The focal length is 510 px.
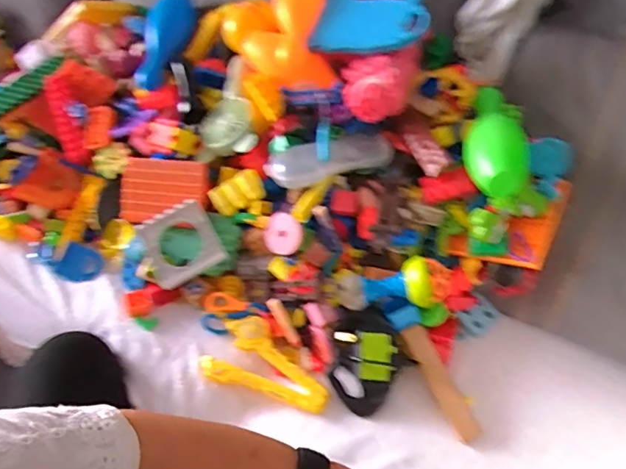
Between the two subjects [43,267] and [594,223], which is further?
[43,267]

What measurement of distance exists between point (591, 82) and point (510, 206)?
210 mm

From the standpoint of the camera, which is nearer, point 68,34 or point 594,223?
point 594,223

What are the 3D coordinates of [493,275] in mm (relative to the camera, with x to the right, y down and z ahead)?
(234, 54, 653)

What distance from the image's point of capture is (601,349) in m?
0.63

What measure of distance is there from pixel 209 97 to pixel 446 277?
0.44m

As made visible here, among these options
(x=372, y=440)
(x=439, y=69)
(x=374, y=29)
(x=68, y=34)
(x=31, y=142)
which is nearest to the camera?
(x=372, y=440)

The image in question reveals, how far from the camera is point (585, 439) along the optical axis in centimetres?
58.7

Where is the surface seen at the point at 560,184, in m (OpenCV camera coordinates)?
(0.316, -0.063, 0.652)

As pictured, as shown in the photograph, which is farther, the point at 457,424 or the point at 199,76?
the point at 199,76

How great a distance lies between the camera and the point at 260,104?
0.71m

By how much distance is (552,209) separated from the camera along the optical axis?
0.65 m

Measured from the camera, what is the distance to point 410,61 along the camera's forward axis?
2.288 ft

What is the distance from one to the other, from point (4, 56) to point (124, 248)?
1.832ft

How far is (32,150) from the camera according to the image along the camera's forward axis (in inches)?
32.97

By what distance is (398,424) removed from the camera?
60.7 centimetres

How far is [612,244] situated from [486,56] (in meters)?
0.35

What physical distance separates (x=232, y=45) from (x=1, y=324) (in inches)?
21.00

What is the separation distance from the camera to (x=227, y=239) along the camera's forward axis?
733mm

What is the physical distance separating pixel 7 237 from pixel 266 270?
1.427 ft

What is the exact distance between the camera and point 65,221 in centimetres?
79.9

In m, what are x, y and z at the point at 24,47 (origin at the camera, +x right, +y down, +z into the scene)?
(-0.520, -0.335, 0.956)

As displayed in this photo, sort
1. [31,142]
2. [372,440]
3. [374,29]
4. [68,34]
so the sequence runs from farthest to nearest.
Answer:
[68,34] > [31,142] > [374,29] > [372,440]
